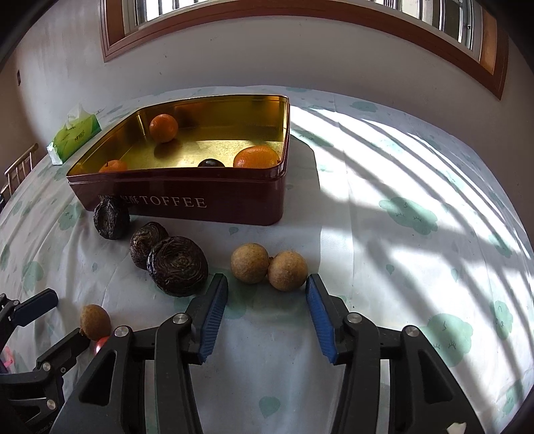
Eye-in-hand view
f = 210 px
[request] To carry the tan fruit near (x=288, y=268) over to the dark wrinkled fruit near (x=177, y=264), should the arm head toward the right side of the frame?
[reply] no
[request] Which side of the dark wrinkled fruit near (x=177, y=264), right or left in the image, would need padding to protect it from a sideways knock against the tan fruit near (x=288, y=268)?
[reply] right
